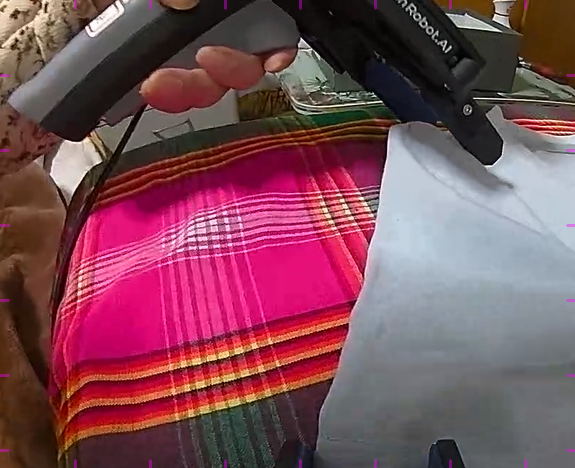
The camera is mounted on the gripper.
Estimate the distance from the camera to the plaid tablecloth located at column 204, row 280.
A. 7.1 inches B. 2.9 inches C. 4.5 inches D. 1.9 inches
A.
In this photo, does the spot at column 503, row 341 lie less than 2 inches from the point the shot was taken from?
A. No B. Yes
A.
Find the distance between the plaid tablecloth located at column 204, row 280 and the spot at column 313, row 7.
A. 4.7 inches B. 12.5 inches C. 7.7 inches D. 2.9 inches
A.
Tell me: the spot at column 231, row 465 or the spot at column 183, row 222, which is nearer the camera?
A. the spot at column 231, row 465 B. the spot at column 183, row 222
A.
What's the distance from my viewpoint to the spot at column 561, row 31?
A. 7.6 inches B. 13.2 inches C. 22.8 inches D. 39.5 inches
D.
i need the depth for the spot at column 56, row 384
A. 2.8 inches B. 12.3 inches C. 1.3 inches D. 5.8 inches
D.
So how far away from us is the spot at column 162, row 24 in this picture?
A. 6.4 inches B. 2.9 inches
A.
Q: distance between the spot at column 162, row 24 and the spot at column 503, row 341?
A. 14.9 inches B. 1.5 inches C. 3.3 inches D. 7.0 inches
D.
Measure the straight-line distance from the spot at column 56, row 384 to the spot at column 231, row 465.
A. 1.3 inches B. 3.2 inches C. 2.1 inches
B.
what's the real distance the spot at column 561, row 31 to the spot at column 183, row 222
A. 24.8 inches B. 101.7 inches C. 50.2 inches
C.
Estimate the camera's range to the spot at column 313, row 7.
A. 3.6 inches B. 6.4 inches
B.
